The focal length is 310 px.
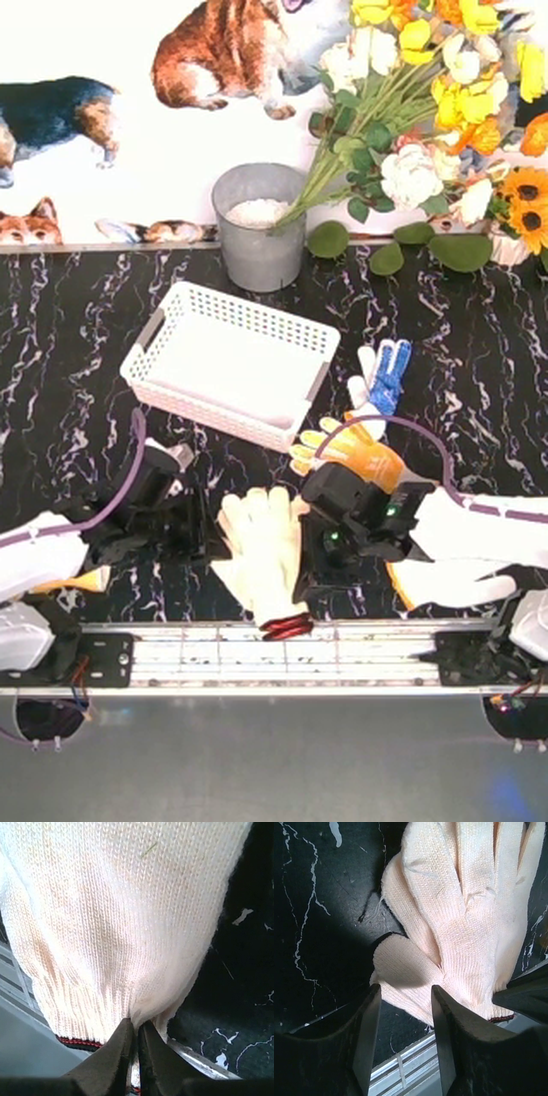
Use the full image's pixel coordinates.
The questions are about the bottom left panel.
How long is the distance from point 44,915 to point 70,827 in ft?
0.130

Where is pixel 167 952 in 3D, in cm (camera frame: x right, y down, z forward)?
(1.1, -0.2, 10.9)

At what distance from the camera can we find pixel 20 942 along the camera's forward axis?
14.5 cm

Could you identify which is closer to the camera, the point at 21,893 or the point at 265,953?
the point at 265,953

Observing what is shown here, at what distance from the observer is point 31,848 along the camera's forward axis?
10.5cm

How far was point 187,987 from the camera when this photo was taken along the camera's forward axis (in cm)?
13.3

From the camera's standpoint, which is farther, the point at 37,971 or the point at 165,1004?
the point at 37,971

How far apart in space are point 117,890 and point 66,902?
0.023 meters

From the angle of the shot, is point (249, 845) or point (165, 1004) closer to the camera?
point (249, 845)

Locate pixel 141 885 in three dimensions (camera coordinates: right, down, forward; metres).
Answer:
(0.001, -0.022, 0.095)

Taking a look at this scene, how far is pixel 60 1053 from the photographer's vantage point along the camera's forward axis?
0.926ft

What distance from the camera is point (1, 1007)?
0.968 feet

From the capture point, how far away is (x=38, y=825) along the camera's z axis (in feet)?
0.325

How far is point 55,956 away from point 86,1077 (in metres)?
0.076

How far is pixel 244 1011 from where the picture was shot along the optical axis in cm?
12.7

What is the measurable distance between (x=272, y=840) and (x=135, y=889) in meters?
0.040

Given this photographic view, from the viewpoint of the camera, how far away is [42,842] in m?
0.102

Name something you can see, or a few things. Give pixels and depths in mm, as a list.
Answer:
- red cuff (79,1044): 169 mm
